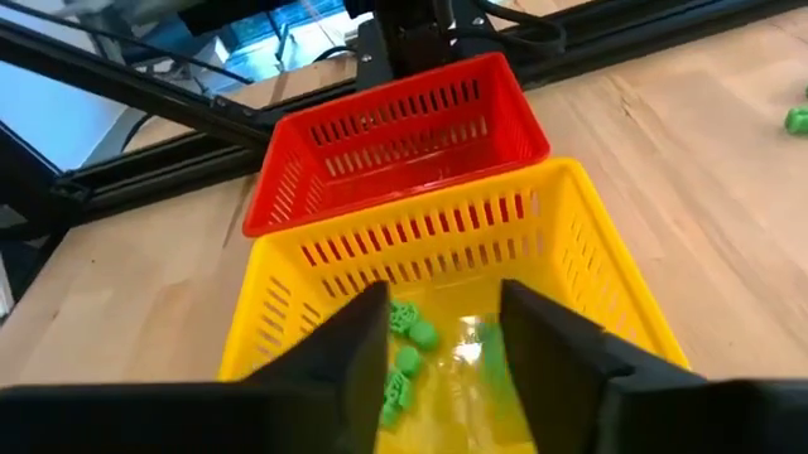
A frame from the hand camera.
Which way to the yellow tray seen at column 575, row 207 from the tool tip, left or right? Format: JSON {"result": "right"}
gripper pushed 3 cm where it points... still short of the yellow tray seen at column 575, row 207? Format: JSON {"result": true}
